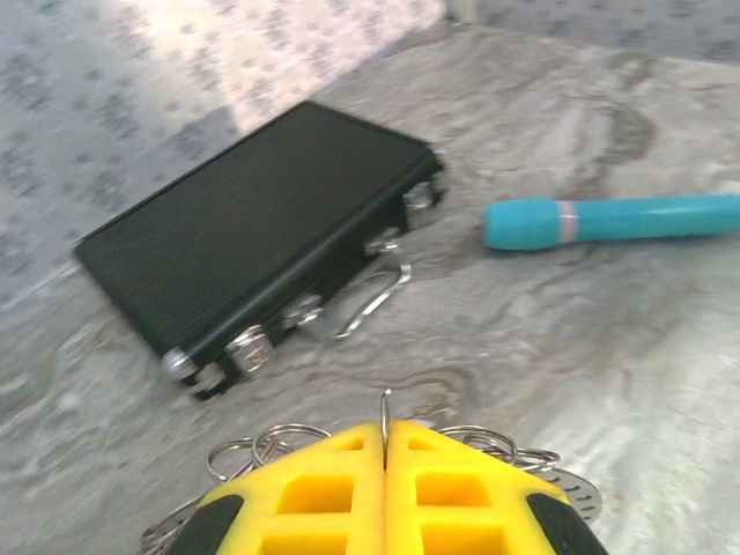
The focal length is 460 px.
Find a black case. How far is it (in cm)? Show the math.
Location: (271, 224)
Endpoints: (136, 330), (389, 129)
Size in the image = √((389 − 136)² + (330 − 129)²) = 323 px
Real size ≈ 28.7 cm
Distance = focal length × real size / size in the image = 460 × 28.7 / 323 = 40.9 cm
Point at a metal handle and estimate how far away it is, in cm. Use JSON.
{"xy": [304, 315], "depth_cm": 35.7}
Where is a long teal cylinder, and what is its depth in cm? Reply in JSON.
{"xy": [523, 224], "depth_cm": 37.2}
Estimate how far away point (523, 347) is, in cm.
34.0
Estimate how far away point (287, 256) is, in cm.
35.3
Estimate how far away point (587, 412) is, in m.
0.301
